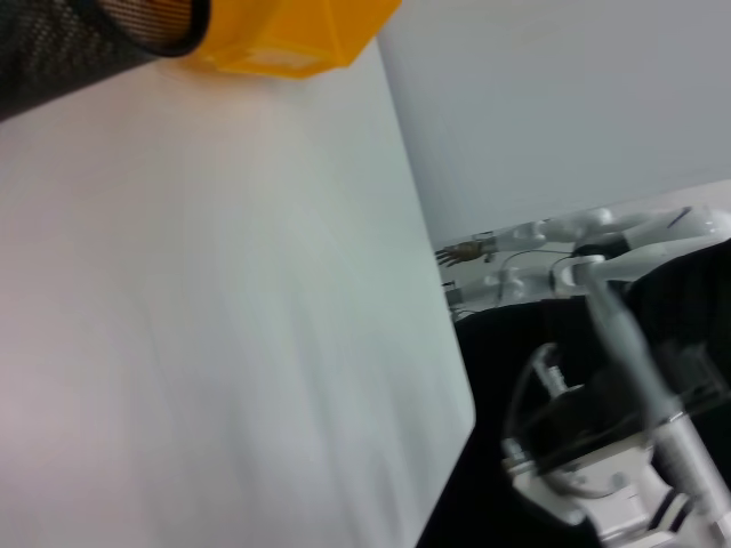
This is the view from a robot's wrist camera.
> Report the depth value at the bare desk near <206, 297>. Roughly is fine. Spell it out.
Three hundred eighty-seven millimetres.
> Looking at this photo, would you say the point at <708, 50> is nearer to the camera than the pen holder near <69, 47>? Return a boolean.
False
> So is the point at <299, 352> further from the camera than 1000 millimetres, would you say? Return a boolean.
False
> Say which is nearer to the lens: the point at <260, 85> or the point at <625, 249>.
The point at <260, 85>.
